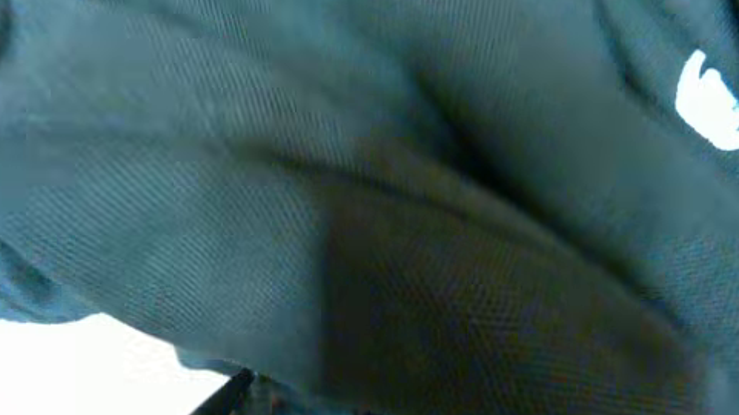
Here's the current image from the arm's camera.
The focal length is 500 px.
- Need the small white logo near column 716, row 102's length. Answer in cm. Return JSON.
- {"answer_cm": 1.9}
